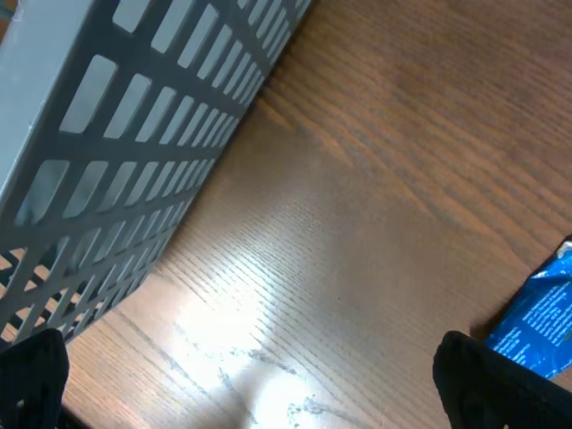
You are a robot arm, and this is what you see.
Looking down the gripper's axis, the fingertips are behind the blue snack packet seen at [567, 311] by 14.6 centimetres.
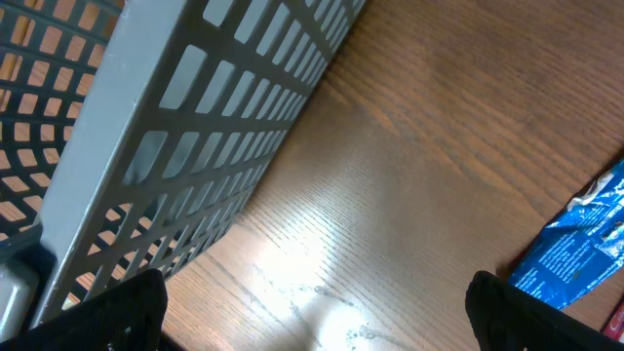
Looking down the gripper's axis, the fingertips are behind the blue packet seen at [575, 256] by 14.5 centimetres.
